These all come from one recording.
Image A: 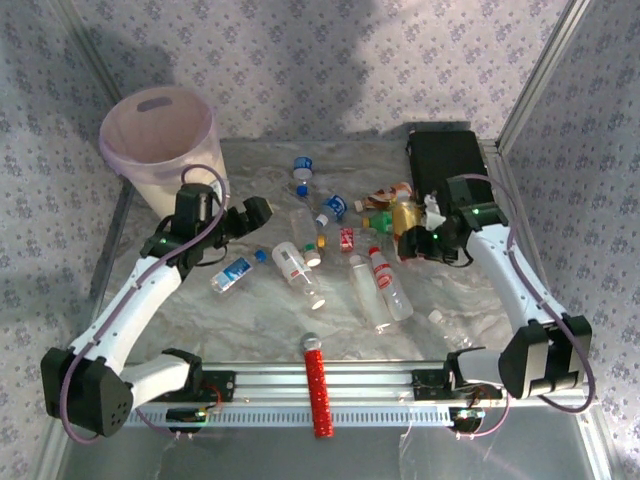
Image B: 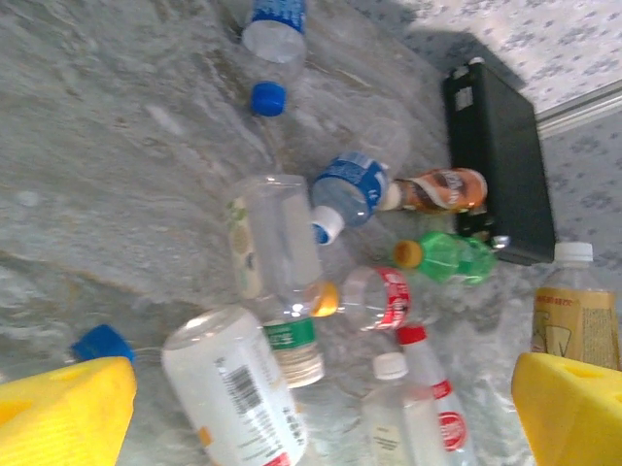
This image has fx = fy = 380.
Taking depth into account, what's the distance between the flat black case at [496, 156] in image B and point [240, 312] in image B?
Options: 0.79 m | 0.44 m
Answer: 0.44 m
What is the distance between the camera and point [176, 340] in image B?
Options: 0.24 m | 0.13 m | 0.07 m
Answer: 0.24 m
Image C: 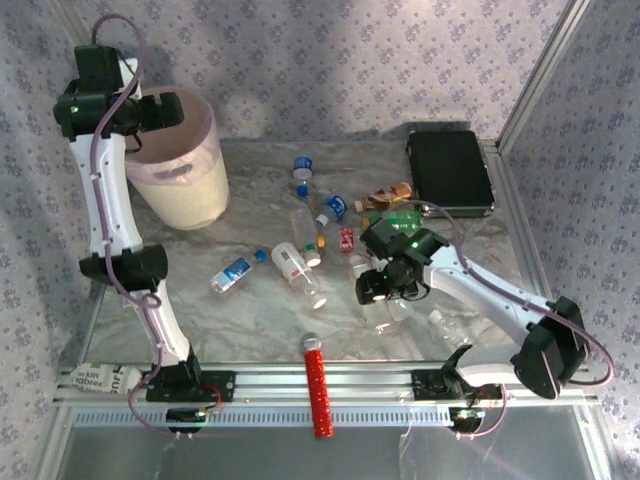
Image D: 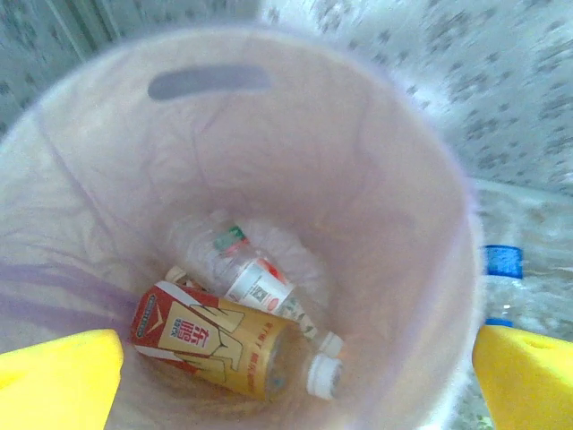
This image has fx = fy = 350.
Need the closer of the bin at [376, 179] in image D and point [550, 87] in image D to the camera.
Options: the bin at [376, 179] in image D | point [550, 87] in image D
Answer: the bin at [376, 179] in image D
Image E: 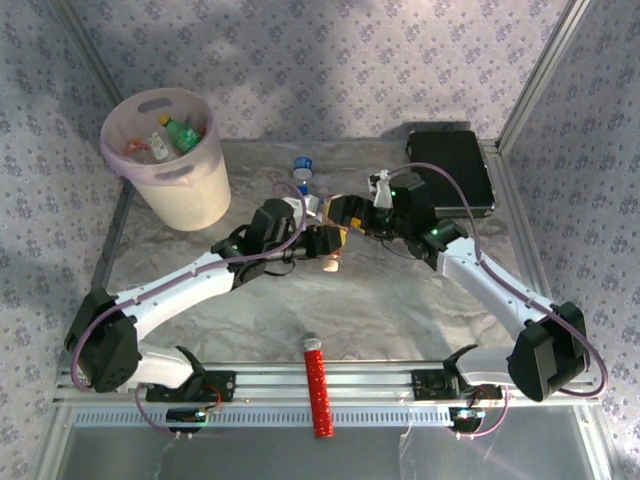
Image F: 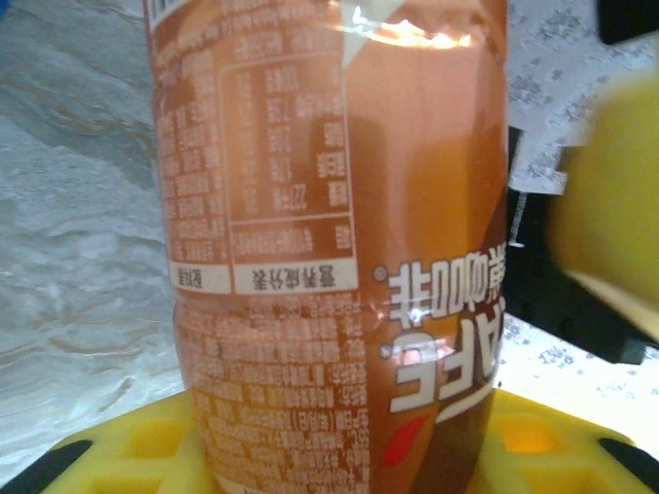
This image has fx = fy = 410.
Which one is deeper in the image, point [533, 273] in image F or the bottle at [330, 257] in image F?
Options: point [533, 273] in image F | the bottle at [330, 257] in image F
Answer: point [533, 273] in image F
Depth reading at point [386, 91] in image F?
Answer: 0.04 m
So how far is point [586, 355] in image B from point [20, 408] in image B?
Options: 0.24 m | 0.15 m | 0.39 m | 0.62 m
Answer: 0.39 m
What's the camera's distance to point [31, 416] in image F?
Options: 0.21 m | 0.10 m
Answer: 0.21 m
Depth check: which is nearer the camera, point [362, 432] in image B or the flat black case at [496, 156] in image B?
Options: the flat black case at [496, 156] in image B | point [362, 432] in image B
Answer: point [362, 432] in image B
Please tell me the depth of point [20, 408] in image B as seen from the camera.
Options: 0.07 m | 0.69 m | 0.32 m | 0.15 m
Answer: 0.07 m
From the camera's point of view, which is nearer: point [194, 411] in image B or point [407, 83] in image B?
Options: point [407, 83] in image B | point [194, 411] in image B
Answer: point [194, 411] in image B
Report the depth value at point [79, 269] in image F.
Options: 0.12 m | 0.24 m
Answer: 0.24 m
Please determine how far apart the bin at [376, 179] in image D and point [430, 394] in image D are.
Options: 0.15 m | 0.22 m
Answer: 0.15 m
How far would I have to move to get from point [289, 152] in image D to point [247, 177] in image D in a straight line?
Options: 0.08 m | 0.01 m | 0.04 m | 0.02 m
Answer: 0.08 m
